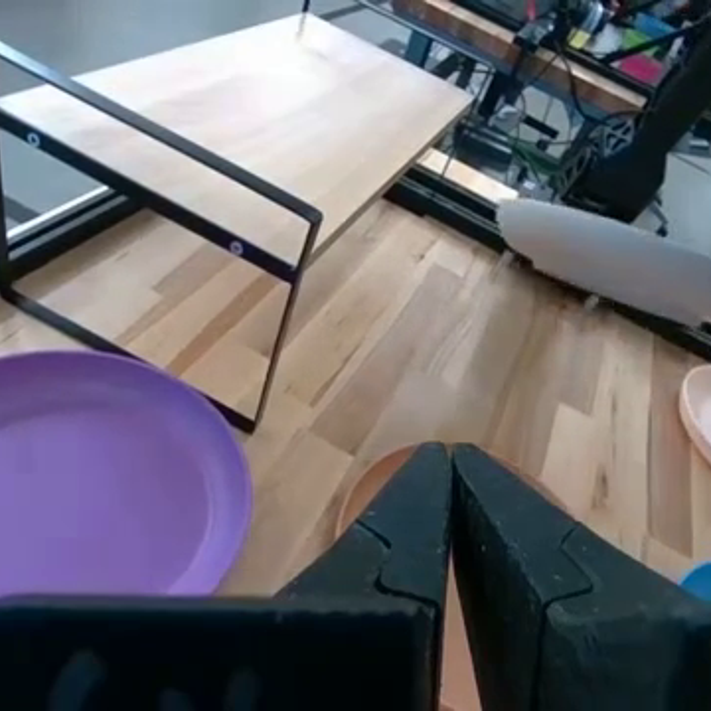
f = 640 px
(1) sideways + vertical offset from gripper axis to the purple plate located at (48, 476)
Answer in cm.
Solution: left: 20.8 and down: 12.9
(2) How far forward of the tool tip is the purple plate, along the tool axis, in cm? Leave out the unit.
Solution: 21.8
